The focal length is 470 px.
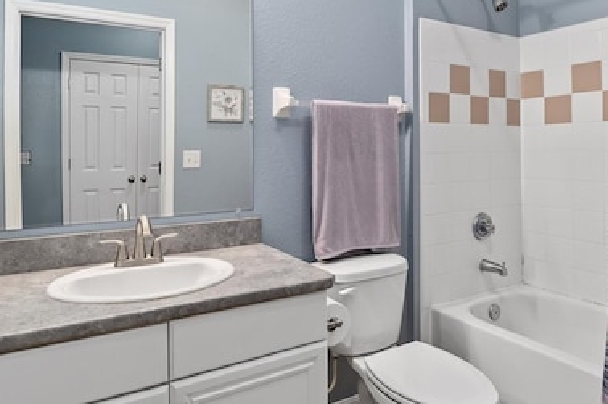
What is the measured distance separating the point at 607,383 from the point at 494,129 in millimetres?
1249

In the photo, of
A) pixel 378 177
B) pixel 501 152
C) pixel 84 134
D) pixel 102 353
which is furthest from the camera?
pixel 501 152

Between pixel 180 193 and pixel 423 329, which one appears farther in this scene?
pixel 423 329

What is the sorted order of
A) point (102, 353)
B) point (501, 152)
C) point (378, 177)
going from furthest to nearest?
point (501, 152) > point (378, 177) > point (102, 353)

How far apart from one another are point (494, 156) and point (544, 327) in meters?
0.87

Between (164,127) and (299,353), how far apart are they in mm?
889

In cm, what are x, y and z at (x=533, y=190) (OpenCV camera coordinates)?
(121, -7, 243)

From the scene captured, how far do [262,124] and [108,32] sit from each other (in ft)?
2.06

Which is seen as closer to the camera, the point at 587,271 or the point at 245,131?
the point at 245,131

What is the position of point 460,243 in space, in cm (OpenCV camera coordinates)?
(77, 20, 230)

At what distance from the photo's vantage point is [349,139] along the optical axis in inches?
76.0

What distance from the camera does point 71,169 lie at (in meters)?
1.54

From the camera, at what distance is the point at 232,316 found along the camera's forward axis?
1.24 meters

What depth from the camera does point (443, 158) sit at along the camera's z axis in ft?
7.25

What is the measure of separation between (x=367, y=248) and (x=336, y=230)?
0.18 metres

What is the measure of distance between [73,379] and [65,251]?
56 cm

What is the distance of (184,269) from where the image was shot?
1543 mm

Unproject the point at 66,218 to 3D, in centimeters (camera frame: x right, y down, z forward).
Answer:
(-76, 4, 155)

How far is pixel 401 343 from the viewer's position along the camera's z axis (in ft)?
7.33

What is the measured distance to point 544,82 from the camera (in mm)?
2325

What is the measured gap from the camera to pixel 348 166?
194 centimetres

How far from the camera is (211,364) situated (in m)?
1.23
